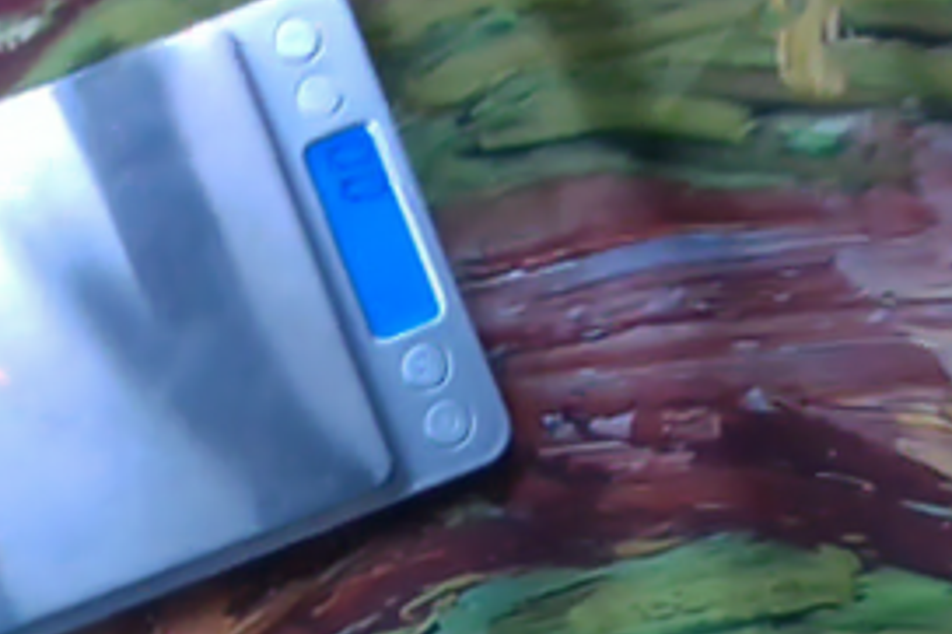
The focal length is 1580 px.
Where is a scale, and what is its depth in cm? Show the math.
Pixel: (145, 352)
Endpoints: (40, 90), (227, 569)
Span in the image = √((227 - 40)² + (569 - 90)²) = 514 px
True span ≈ 10.5 cm
Depth = focal length × true span / span in the image = 1580 × 10.5 / 514 = 32.3 cm
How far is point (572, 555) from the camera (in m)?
0.318
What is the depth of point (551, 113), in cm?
32.6
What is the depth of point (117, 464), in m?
0.314
